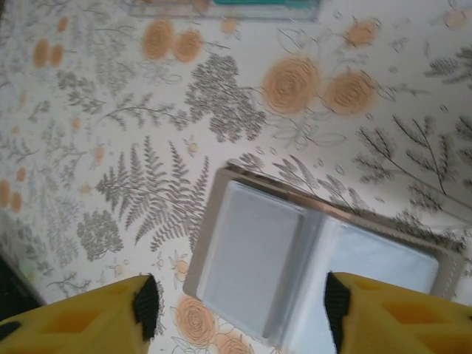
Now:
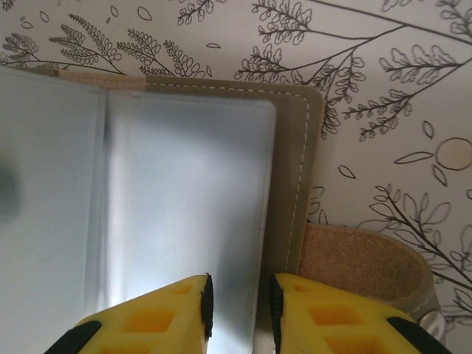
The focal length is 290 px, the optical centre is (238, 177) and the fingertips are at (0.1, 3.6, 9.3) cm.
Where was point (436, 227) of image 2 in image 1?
out of view
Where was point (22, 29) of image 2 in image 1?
[256, 153]
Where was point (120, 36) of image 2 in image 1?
[320, 176]
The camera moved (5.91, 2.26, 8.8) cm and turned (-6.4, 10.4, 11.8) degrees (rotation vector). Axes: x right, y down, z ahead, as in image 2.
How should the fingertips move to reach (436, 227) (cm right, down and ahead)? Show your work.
Match in image 1: out of view, so can't triangulate
Depth by eye ≈ 8.0 cm
Right of the camera = (x − centre x) × depth ÷ focal length = (436 − 238) × 8.0 ÷ 290 = 5.5 cm
Down from the camera = (y − centre y) × depth ÷ focal length = (227 − 177) × 8.0 ÷ 290 = 1.4 cm
From the fingertips = (right, down, depth) − fingertips = (5.5, 1.4, 8.0) − (0.1, 3.6, 9.3) = (5.4, -2.2, -1.3) cm
Is that point where the fingertips would close? no
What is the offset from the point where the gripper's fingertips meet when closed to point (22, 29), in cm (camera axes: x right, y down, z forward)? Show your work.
Match in image 1: (256, 153)
Lens distortion: small
With the camera's turn undone = (256, 153) rotated by (6.4, -10.4, -11.8) degrees = (195, 122)
Disparity in x = 195 − 22 = 173 px
Pixels from centre = 195 − 238 = -43 px
Depth = (focal length × move right − pixels from centre × move ahead) ÷ disparity = (290 × 5.91 − (-43) × 8.8) ÷ 173 = (1713.9 − (-378.4)) ÷ 173 = 2092.3 ÷ 173 = 12.1 cm
Right of the camera ≈ -9.2 cm
Down from the camera ≈ -6.2 cm
From the fingertips = (right, down, depth) − fingertips = (-9.2, -6.2, 12.1) − (0.1, 3.6, 9.3) = (-9.3, -9.8, 2.8) cm
Is that point where the fingertips would close? no
